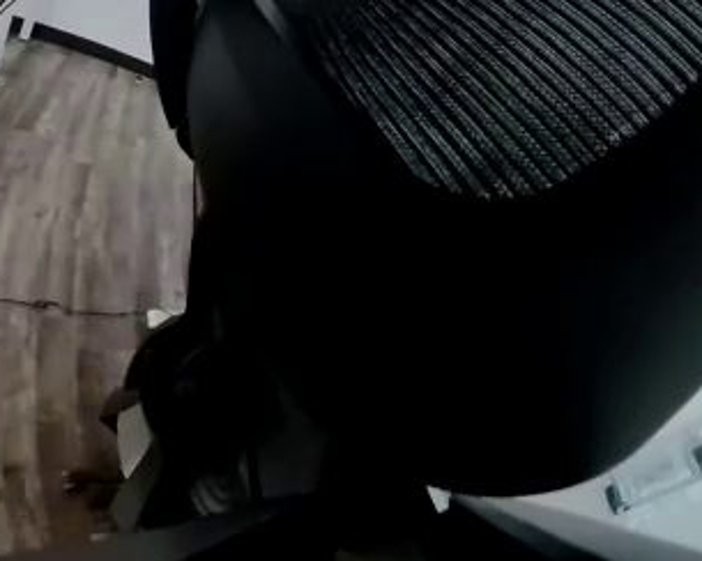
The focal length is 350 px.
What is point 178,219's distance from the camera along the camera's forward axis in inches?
62.36

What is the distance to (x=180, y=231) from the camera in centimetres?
155.3

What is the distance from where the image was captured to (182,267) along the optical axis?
1443 millimetres

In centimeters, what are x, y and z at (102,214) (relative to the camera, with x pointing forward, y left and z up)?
(133.2, 103.1, 29.0)

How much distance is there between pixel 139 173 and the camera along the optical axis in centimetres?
159.7

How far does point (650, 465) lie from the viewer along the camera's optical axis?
1.615 feet

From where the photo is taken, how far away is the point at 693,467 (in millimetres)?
433

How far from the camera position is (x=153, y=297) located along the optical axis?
49.91 inches

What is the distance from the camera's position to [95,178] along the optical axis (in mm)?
1412

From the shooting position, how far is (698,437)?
1.471 feet
